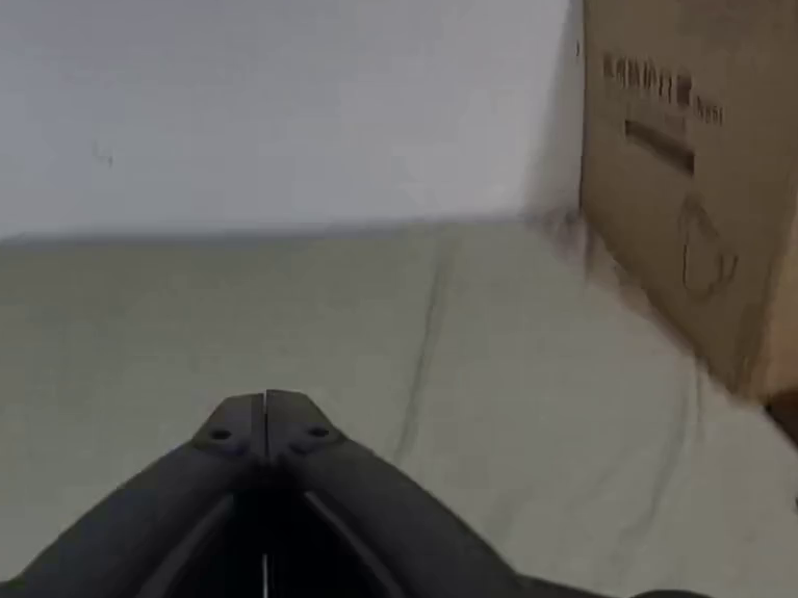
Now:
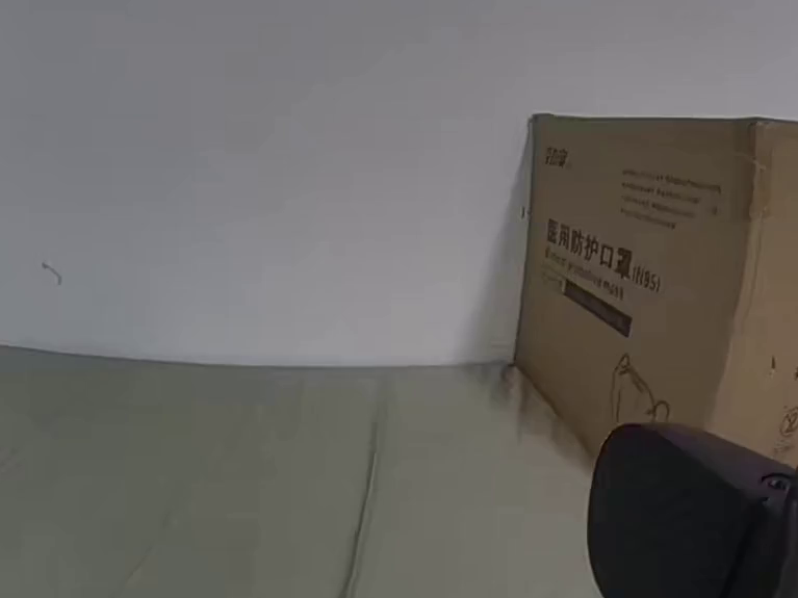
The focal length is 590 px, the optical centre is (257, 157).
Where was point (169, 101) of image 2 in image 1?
out of view
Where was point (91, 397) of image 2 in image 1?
[149, 275]
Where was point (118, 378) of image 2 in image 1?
[176, 252]
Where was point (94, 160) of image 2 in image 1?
[127, 37]
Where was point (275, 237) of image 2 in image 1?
[320, 93]
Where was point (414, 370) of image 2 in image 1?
[476, 220]
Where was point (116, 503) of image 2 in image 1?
[171, 377]
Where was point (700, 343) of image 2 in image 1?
[768, 180]
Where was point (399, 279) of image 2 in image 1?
[452, 125]
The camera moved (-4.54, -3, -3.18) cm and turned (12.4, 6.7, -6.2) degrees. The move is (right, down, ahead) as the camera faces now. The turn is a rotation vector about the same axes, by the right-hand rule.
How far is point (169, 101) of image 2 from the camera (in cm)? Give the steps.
Match in image 1: out of view, so can't triangulate
Depth ≈ 108.6 cm
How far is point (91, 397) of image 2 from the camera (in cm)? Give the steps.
Match in image 1: (149, 275)
Lens distortion: too large to triangulate
Depth ≈ 92.3 cm
